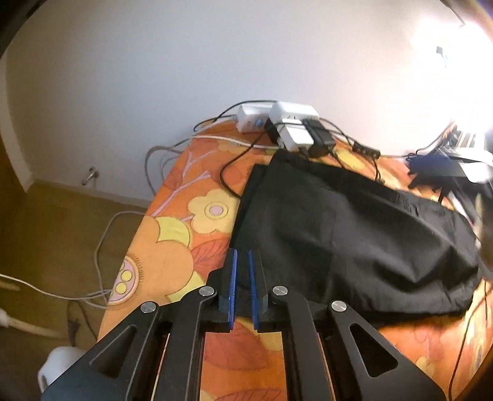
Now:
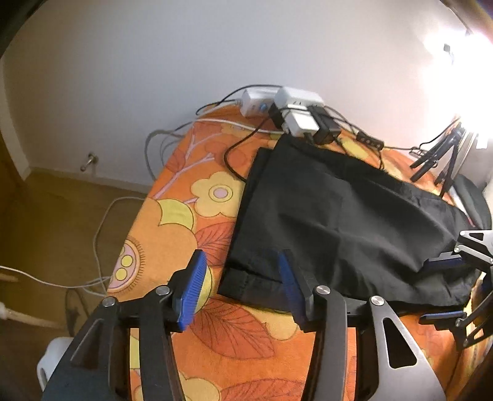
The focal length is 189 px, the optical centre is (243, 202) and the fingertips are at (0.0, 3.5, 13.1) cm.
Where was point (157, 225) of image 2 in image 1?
[155, 242]
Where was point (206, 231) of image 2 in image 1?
[202, 247]
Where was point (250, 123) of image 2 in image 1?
[245, 139]
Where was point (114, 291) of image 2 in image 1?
[114, 304]
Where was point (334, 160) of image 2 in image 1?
[328, 174]
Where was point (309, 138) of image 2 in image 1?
[304, 152]
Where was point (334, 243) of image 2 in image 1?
[327, 256]
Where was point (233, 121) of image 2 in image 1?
[229, 137]
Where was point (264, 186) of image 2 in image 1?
[258, 202]
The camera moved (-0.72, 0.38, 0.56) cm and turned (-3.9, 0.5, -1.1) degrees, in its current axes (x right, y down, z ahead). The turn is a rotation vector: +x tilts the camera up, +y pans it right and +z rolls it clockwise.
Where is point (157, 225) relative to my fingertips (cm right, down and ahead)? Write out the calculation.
In image 1: (155, 242)
Lens distortion: small
With the camera's turn undone = (155, 242) rotated by (3.9, -0.5, 1.1) degrees = (153, 227)
Shift in x = 153 - 157 = -4 px, too small to triangulate
Depth: about 16.0 cm
Right of the camera: about -7.9 cm
Down from the camera: about 2.1 cm
Offset = (right, down, depth) - fingertips = (-7.9, 2.1, 16.0) - (0.0, 3.5, 13.1) = (-7.9, -1.4, 2.9) cm
If I closed now, would that point be between the fingertips? no
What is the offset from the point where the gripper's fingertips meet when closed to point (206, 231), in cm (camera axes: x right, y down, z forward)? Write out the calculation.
In image 1: (202, 247)
Lens distortion: small
With the camera's turn undone = (202, 247) rotated by (3.9, -0.5, 1.1) degrees = (200, 233)
Shift in x = 200 - 206 = -6 px, too small to triangulate
Depth: about 16.3 cm
Right of the camera = (x - centre x) * depth / focal length = (206 - 243) * 16.3 / 189 = -3.2 cm
Down from the camera = (y - centre y) * depth / focal length = (231 - 202) * 16.3 / 189 = 2.5 cm
Offset = (right, down, depth) - fingertips = (-3.2, 2.5, 16.3) - (0.0, 3.5, 13.1) = (-3.2, -1.0, 3.2) cm
If I closed now, would that point be between the fingertips? no
